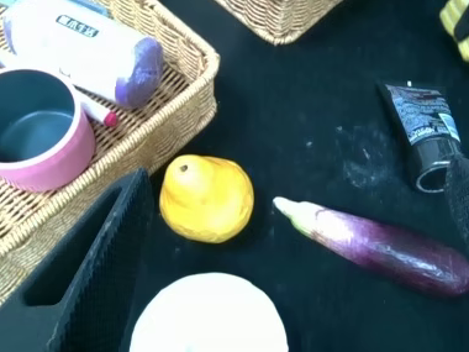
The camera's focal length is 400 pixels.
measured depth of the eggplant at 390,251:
31.3cm
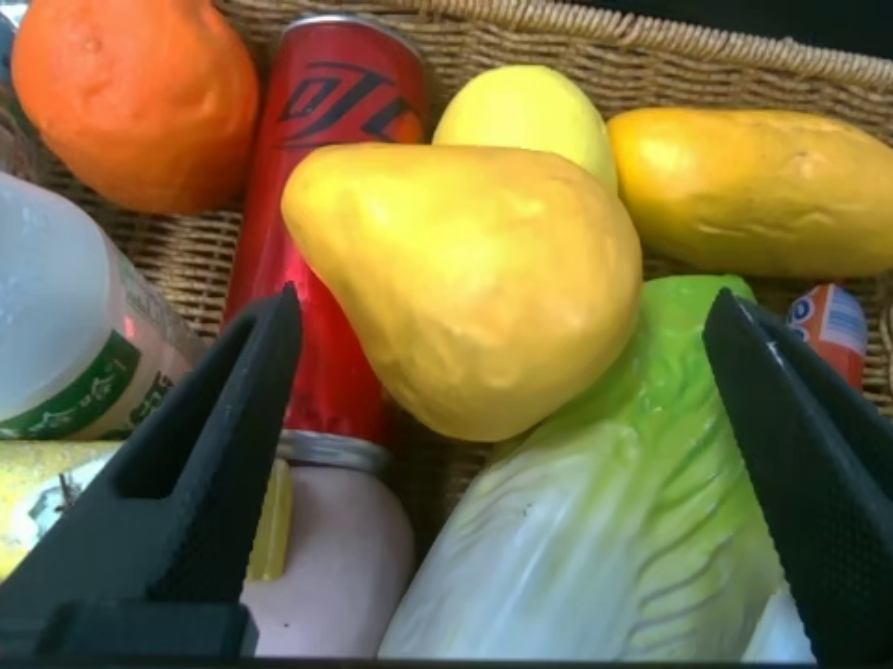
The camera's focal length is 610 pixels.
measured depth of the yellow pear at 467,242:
12.7cm
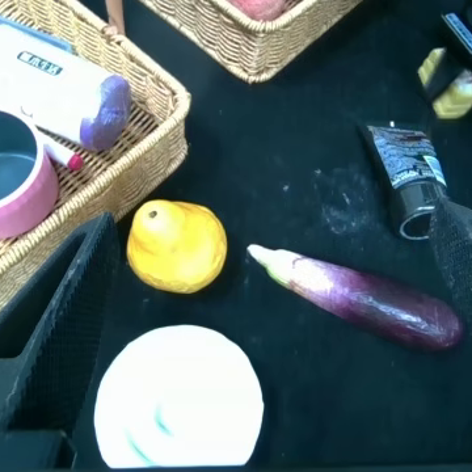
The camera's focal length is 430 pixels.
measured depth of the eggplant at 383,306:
31.1cm
